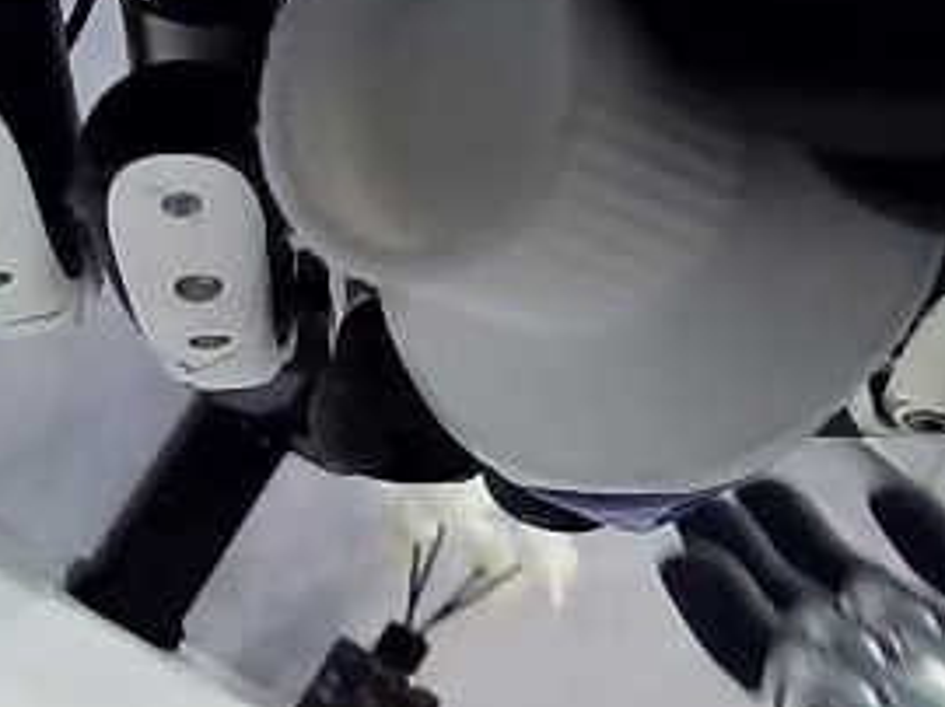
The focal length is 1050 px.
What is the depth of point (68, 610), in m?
0.359
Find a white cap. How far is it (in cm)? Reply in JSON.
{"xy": [586, 197], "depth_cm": 6.2}
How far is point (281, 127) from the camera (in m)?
0.069
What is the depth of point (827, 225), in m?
0.065
